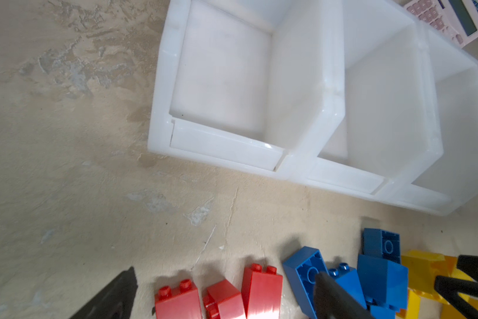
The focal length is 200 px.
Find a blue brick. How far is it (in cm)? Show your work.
Location: (381, 242)
Edges: (363, 239), (400, 249)
Size in the image = sqrt((400 - 363)^2 + (249 - 239)^2) = 38 px
True size: about 4.4 cm
Distance from the camera = focal length * true size / size in the image = 200 * 4.4 / 38 = 23.2 cm
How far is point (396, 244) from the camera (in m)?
0.23
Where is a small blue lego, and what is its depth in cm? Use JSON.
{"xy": [383, 276], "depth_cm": 20.3}
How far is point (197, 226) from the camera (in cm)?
17.6
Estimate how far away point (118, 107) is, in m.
0.17
